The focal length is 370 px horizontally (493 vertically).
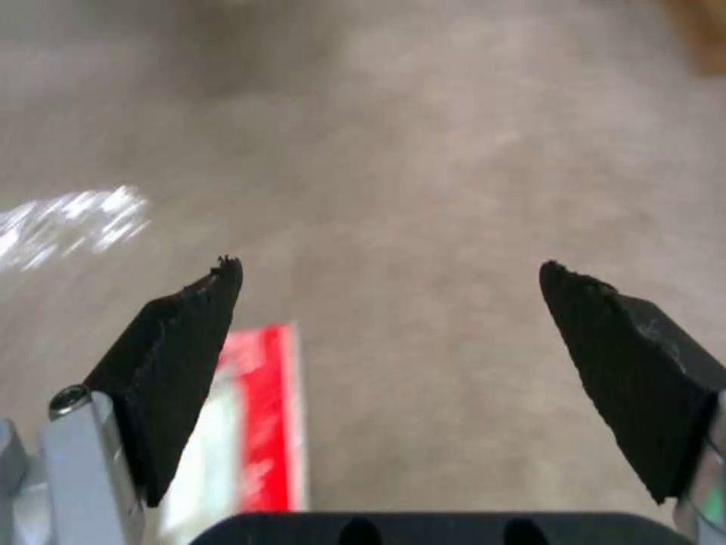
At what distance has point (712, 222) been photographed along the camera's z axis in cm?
55.9

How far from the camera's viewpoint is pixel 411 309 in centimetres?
37.9

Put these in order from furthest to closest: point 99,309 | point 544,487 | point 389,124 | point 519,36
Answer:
point 519,36
point 389,124
point 544,487
point 99,309

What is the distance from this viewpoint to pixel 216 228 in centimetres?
34.9

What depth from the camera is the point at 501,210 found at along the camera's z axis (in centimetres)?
45.2

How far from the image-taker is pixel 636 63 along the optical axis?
2.085 feet

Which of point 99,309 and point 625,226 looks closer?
point 99,309

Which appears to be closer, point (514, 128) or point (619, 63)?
point (514, 128)

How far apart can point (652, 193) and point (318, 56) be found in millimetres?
504

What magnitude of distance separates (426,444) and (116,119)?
1.236 feet

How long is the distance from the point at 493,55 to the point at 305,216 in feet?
1.16

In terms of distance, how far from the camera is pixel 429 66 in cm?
49.2

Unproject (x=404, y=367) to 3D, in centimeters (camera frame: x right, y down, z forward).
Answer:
(4.0, 6.9, 35.8)

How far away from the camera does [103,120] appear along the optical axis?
34.9cm

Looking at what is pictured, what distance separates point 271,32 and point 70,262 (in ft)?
0.92

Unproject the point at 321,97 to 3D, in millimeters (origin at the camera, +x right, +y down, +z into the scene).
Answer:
(-49, -154, 427)

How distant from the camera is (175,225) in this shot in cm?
33.9

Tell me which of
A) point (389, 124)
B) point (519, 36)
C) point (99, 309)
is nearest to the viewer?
point (99, 309)

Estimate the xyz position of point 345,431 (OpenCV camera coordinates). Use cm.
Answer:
(-1.6, 10.5, 32.6)

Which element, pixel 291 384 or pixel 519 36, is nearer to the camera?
pixel 291 384

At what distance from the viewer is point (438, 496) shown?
0.33m

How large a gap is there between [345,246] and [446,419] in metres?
0.16

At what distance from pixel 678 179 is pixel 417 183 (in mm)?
452
